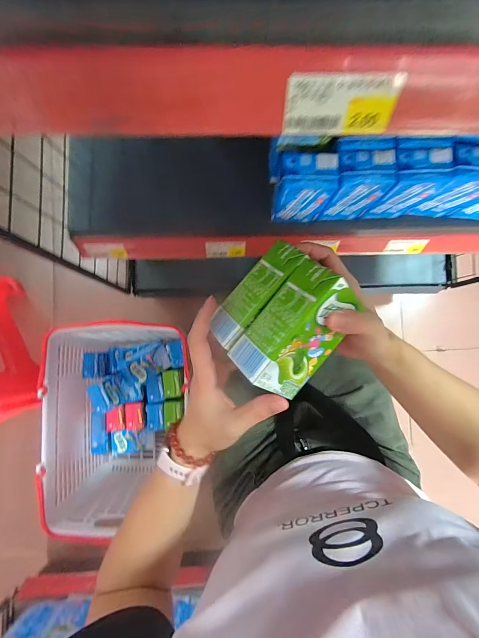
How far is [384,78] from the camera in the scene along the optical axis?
0.16m

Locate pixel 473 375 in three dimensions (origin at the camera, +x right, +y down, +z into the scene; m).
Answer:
(0.969, 0.234, 1.242)

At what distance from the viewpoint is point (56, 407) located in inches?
25.72

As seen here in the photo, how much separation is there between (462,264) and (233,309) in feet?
2.23

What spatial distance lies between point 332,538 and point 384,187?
367 mm

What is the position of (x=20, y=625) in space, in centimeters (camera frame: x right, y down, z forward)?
(-45.8, 64.1, 62.8)

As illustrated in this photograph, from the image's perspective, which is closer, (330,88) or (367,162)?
(330,88)

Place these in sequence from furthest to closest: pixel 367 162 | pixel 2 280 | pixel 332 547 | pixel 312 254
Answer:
pixel 2 280, pixel 367 162, pixel 312 254, pixel 332 547

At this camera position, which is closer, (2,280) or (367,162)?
(367,162)

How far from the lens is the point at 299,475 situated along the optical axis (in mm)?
379

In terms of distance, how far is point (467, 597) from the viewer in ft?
0.56

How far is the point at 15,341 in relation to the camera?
0.74 meters

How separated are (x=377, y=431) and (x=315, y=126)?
0.45m

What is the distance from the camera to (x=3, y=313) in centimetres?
73.0

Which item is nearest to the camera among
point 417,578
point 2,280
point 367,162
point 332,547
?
point 417,578

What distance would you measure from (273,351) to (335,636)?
6.68 inches

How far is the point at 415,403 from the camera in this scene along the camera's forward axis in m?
0.32

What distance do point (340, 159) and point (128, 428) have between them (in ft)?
2.35

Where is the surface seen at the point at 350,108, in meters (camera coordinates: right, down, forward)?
(0.063, -0.119, 0.170)

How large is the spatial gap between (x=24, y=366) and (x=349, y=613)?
2.702 ft

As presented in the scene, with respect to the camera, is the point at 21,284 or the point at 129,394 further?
the point at 21,284

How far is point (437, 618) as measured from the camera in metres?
0.17

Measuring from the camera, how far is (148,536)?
1.022 feet
